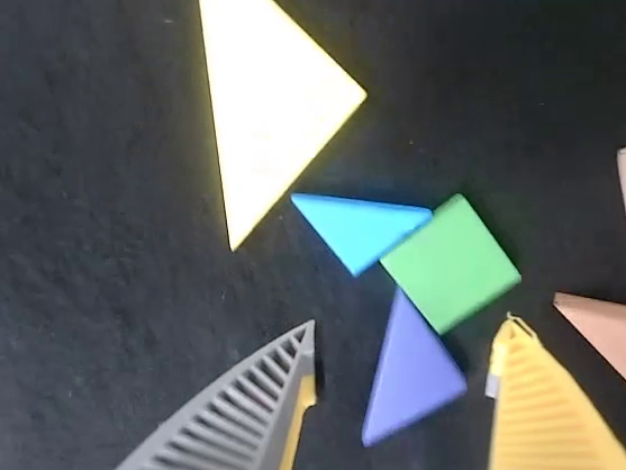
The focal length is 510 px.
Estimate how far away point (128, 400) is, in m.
0.205
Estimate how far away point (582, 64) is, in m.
0.156
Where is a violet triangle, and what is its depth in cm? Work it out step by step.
Location: (411, 385)
Opposite edges: (378, 366), (465, 387)
Span in pixels = √((465 − 378)² + (387 − 366)²) = 89 px
True span ≈ 3.2 cm
Distance from the camera = focal length × true span / span in pixels = 510 × 3.2 / 89 = 18.3 cm
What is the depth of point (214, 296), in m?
0.188
